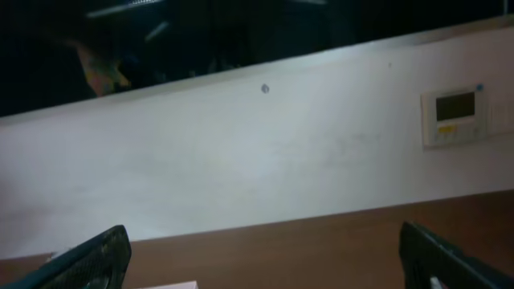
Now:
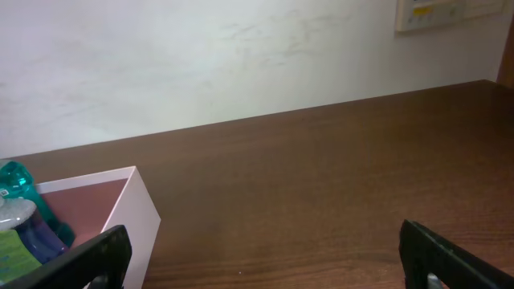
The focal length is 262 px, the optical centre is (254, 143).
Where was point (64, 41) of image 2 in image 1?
[141, 154]
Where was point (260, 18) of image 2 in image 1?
[301, 137]
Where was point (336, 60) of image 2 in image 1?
[370, 170]
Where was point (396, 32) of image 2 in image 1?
[425, 146]
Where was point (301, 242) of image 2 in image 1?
out of view
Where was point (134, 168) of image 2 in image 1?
[199, 283]
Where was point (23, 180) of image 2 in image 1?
out of view
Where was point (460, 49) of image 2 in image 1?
[493, 160]
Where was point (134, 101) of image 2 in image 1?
[189, 203]
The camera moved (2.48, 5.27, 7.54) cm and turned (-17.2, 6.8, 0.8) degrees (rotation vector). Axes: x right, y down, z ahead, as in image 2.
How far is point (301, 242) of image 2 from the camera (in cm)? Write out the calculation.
Match in image 1: out of view, so can't triangulate
Depth ≈ 29.6 cm
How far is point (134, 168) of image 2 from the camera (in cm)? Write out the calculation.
Match in image 1: (199, 283)
Lens distortion: small
Without the rotation = (199, 283) rotated by (17.2, -6.8, -0.8) degrees = (174, 197)
Disparity in x = 174 - 134 = 40 px
Pixels from centre = 174 - 254 = -80 px
Depth = (focal length * move right - pixels from centre * move ahead) / disparity = (262 * 2.48 - (-80) * 7.54) / 40 = (649.76 - (-603.2)) / 40 = 1252.96 / 40 = 31.3 cm
